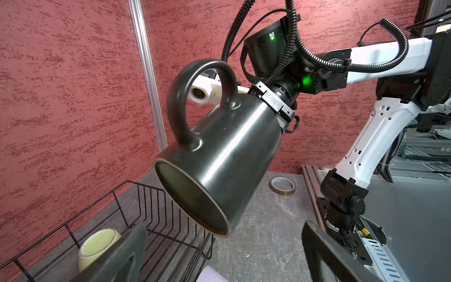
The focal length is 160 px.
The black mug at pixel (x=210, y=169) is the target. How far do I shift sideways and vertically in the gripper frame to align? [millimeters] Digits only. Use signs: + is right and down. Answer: -9, -22
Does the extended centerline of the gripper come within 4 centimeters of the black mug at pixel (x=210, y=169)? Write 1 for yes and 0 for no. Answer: 1
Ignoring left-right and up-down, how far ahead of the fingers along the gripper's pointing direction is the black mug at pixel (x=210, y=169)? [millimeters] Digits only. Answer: 26
